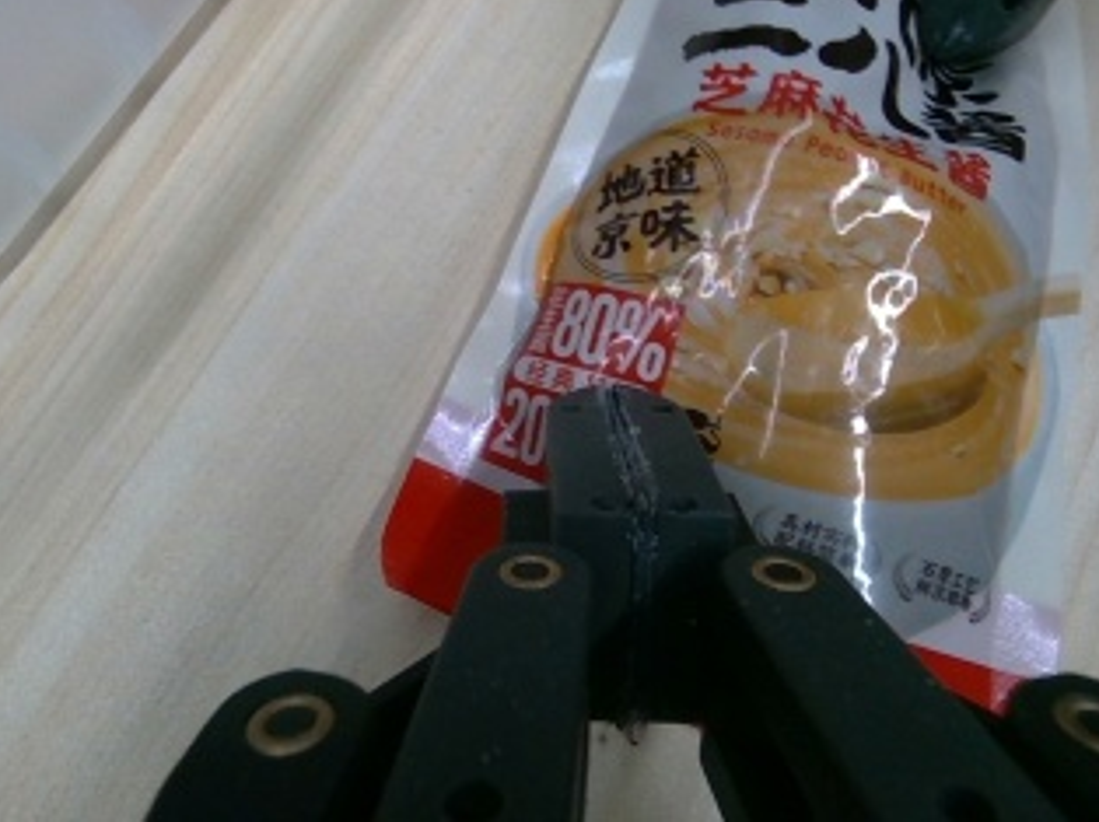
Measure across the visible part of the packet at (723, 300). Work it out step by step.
True size ≈ 9.6 cm
Endpoints: (509, 261), (1074, 364)
Size in pixels = √((1074 − 509)² + (364 − 261)²) = 574 px
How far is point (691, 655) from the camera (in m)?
0.074
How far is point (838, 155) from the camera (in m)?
0.108
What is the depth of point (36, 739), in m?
0.103
